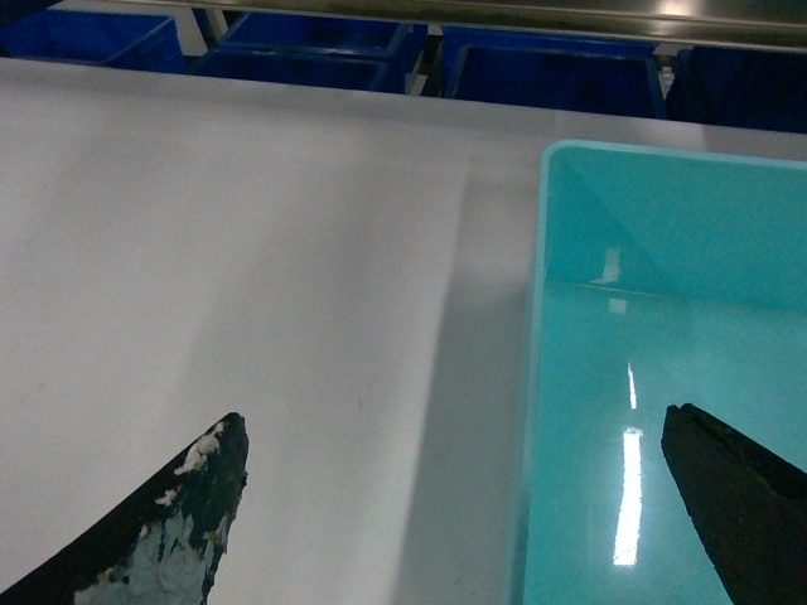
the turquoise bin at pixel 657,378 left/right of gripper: right
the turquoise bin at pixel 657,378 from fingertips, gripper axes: 0.123 m to the right, then 0.098 m down, then 0.140 m forward
